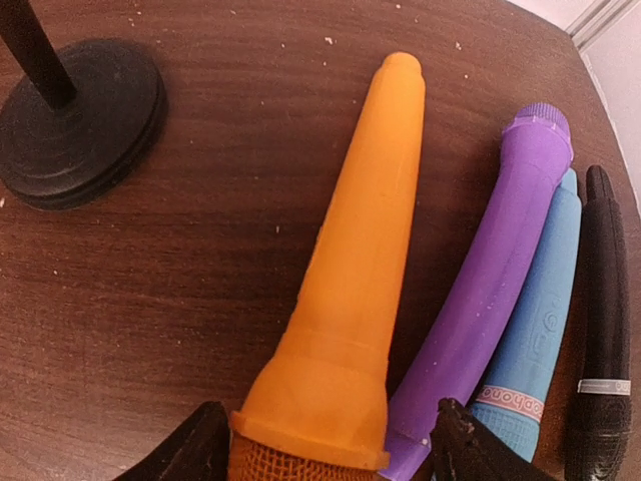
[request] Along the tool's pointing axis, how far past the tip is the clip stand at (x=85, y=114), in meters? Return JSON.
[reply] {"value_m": 0.085}
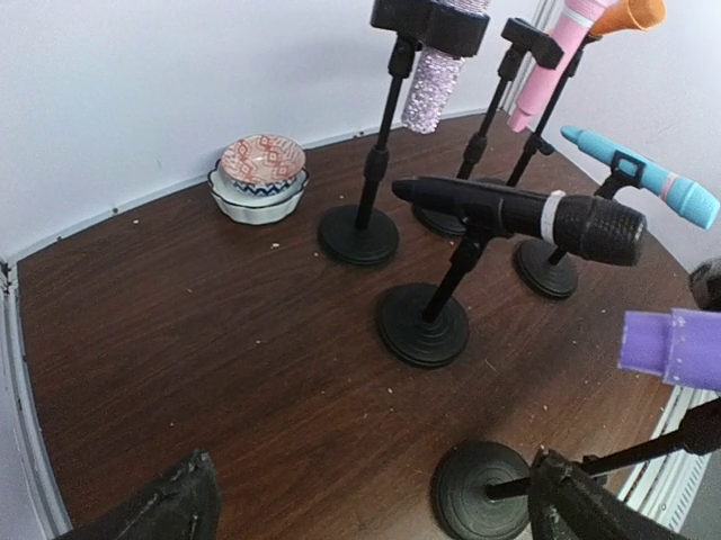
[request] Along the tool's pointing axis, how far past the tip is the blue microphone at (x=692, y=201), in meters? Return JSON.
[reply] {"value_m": 0.252}
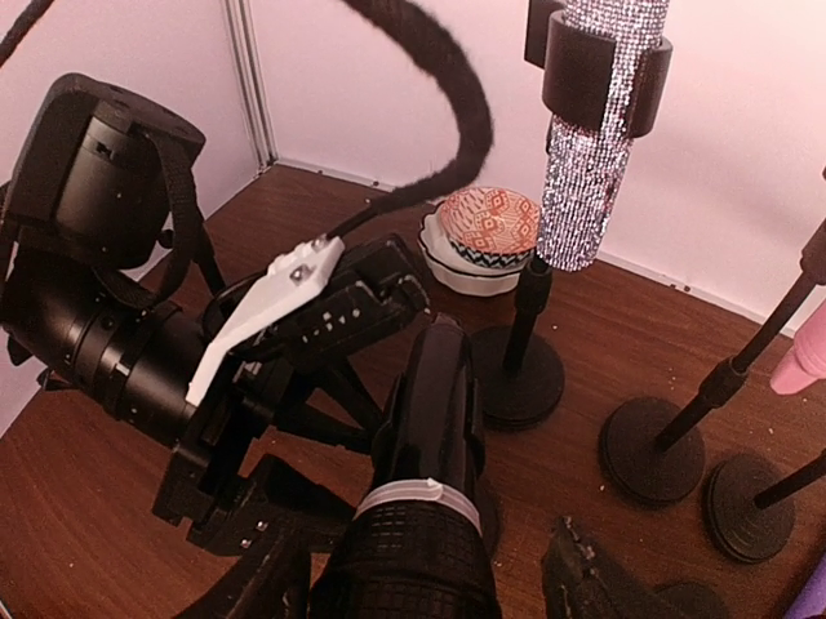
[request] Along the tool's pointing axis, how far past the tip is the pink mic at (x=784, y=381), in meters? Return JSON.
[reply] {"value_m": 0.087}
